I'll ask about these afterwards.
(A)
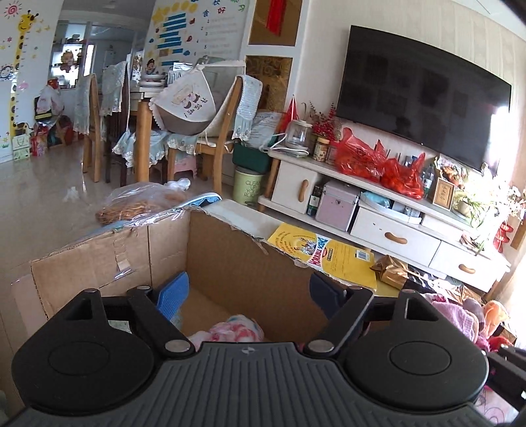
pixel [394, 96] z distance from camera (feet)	4.0
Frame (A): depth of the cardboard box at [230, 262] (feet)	1.0
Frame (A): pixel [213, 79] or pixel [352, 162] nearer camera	pixel [352, 162]
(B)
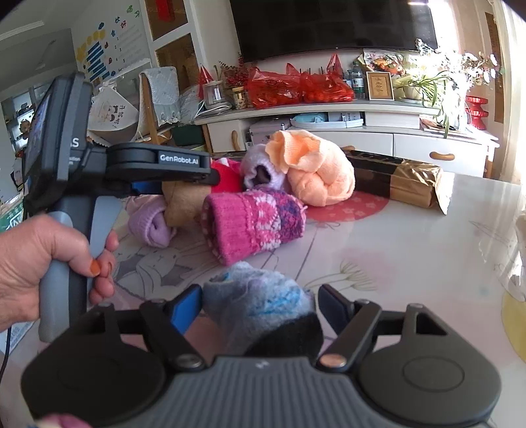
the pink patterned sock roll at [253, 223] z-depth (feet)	0.7
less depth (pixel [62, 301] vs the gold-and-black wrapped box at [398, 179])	pixel [62, 301]
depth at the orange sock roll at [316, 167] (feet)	0.8
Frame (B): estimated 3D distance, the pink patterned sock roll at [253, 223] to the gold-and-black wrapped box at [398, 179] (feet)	0.6
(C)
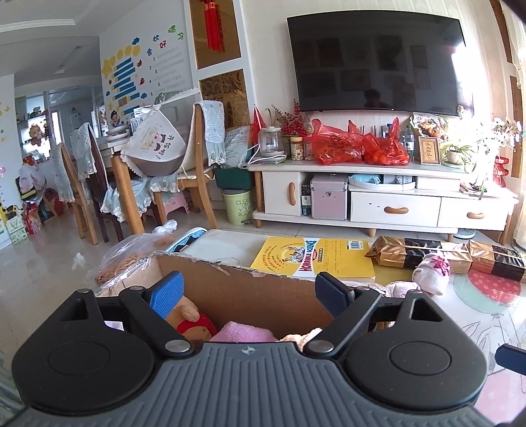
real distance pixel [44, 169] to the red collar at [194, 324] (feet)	12.4
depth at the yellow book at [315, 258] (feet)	1.6
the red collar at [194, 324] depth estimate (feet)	0.9
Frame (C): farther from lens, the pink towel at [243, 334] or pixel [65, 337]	pink towel at [243, 334]
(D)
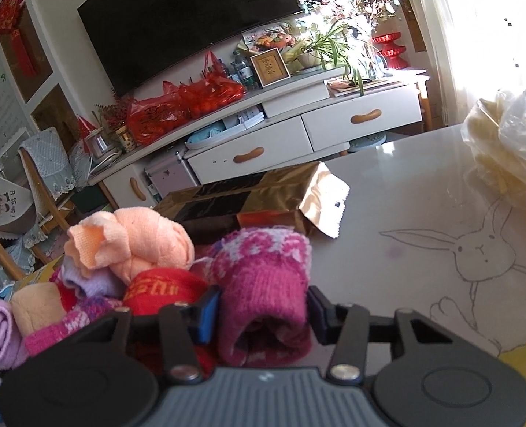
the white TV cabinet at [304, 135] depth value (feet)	3.8
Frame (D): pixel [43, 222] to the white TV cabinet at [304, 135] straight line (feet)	5.3
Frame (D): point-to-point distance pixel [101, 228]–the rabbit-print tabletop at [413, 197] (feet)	0.8
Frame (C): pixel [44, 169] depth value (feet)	8.4
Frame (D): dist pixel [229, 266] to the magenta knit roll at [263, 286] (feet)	0.1
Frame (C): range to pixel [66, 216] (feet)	8.9
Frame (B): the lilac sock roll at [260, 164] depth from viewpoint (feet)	0.9
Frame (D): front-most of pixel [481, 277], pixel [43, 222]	pixel [481, 277]
